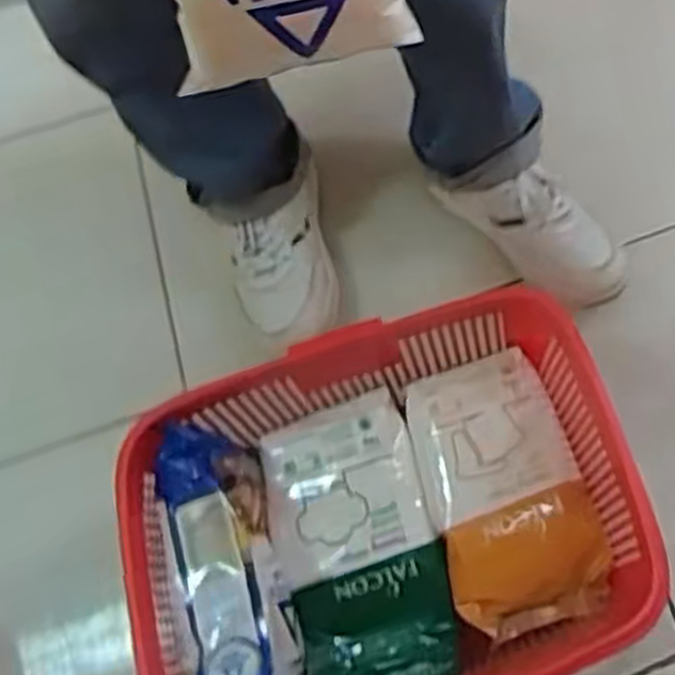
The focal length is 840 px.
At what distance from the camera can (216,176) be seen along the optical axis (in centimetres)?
84.4

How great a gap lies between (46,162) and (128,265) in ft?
0.640

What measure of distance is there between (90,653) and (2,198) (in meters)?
0.643

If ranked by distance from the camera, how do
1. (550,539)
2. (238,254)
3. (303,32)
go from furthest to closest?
(238,254)
(550,539)
(303,32)

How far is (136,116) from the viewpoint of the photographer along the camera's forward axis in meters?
0.812

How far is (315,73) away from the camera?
1153 millimetres

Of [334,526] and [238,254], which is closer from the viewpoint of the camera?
[334,526]

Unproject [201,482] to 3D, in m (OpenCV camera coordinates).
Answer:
(-0.101, 0.108, 0.735)

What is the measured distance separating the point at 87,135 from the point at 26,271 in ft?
0.749

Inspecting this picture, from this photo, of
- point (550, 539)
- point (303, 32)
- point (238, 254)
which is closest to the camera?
point (303, 32)

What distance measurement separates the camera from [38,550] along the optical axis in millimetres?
1228

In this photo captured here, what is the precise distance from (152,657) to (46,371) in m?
0.679

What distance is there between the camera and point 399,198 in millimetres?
994

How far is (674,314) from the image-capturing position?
926 millimetres

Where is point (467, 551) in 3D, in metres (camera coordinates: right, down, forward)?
(0.115, 0.176, 0.753)

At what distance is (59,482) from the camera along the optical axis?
1.269 metres

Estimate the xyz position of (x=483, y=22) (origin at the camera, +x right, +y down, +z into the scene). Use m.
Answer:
(0.127, -0.278, 0.701)

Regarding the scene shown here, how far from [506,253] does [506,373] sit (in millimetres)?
186

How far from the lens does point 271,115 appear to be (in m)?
0.849

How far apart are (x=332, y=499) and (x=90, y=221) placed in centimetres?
75.3

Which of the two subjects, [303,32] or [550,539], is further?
[550,539]

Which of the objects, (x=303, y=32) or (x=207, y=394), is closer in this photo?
(x=303, y=32)

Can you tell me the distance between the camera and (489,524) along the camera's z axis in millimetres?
747
